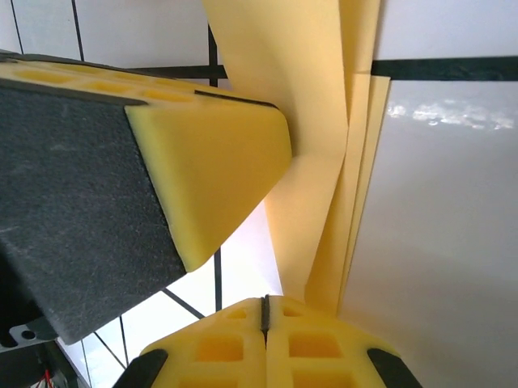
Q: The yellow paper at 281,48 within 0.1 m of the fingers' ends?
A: yes
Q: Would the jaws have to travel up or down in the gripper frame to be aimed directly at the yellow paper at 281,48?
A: up
